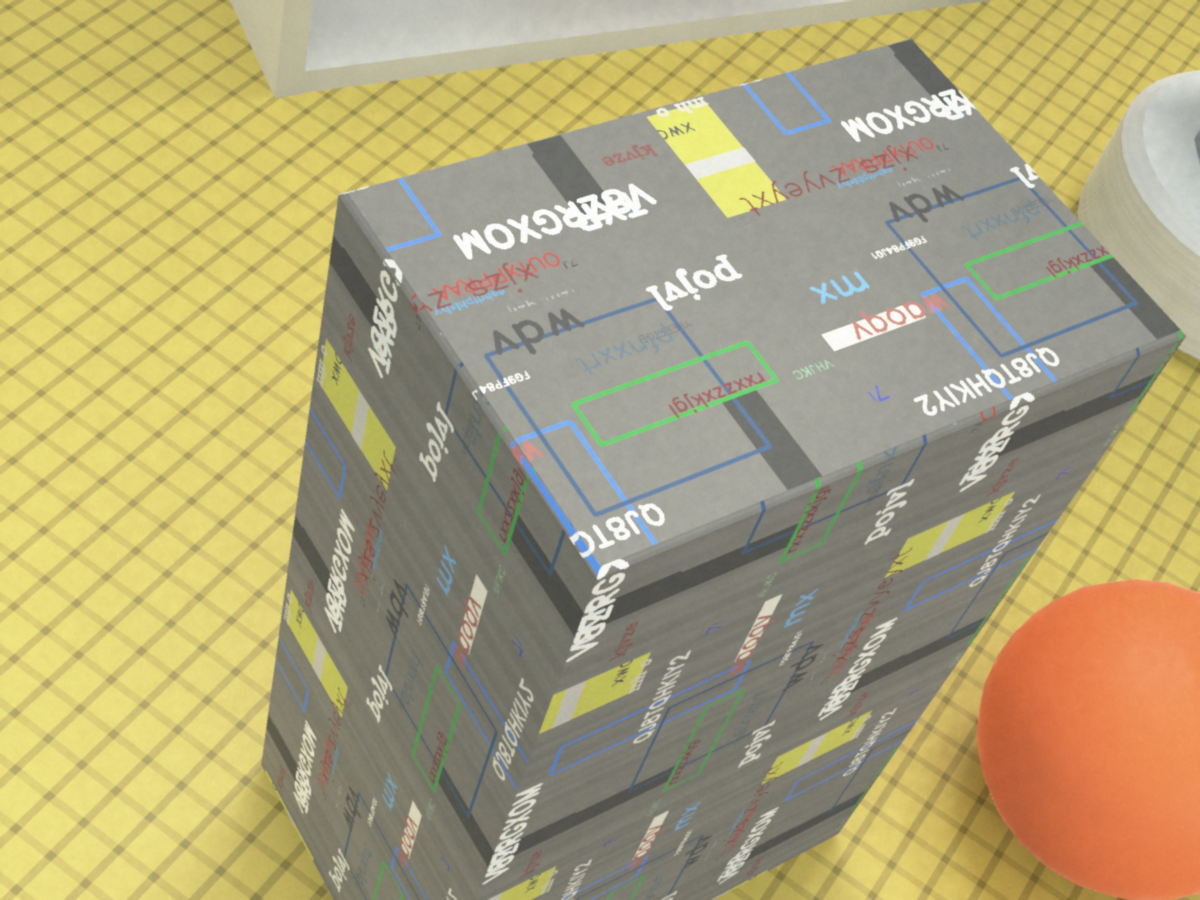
- What's the camera's distance to the box at <676, 481>? Use m.
- approximately 0.209m
- What's the camera's distance to pixel <573, 197>? Use m.
- approximately 0.234m
- What's the camera's distance to pixel <1117, 719>? Use m.
- approximately 0.328m
- What's the camera's distance to pixel <785, 106>? Use m.
- approximately 0.253m
- What's the camera's distance to pixel <1047, 866>? Use m.
- approximately 0.352m
- What's the camera's distance to pixel <1069, 862>? Use m.
- approximately 0.340m
- From where this photo was taken, how far away is pixel <908, 697>? Use m.
- approximately 0.308m
